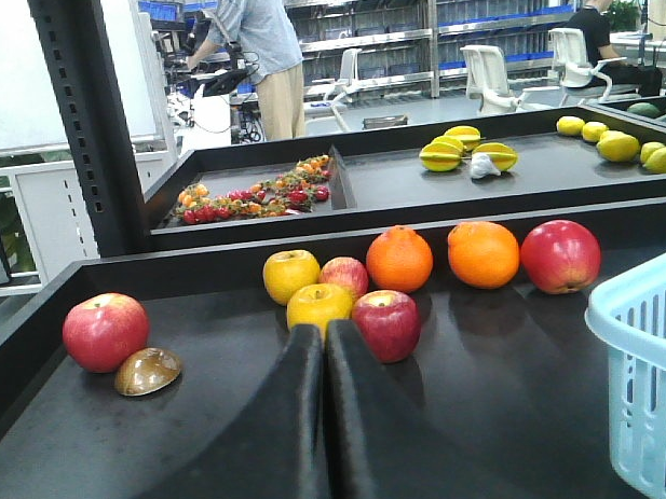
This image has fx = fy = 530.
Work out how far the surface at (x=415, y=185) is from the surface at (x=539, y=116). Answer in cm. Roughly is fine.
57 cm
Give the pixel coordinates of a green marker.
no green marker visible
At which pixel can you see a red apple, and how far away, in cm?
(x=388, y=323), 59 cm
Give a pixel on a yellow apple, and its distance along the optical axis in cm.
(x=318, y=303), 63 cm
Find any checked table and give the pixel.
checked table not visible
